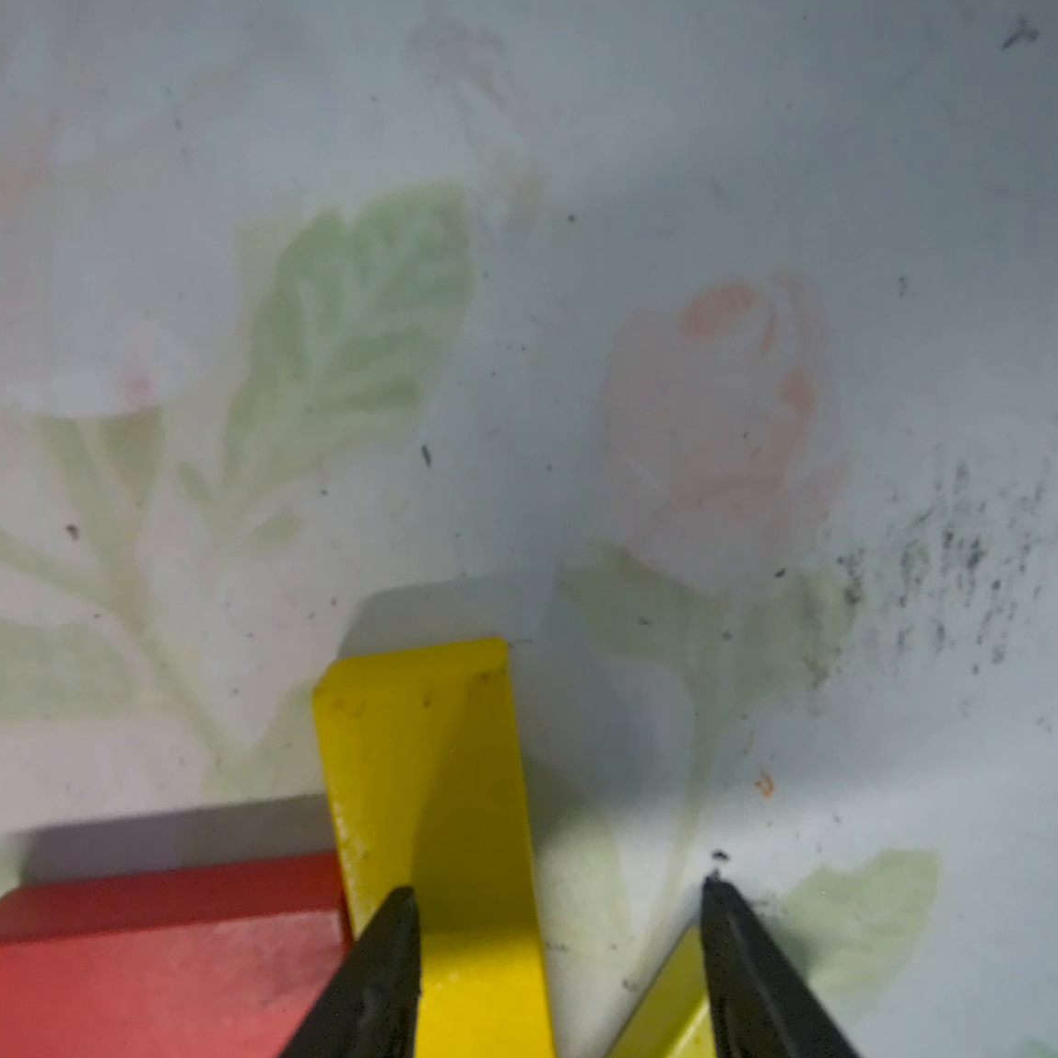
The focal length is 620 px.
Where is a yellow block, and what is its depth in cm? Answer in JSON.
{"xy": [417, 733], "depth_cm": 9.5}
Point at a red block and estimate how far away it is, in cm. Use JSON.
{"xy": [146, 979], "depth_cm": 9.8}
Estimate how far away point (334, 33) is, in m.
0.092
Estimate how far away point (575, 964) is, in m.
0.119
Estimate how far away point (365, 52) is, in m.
0.092
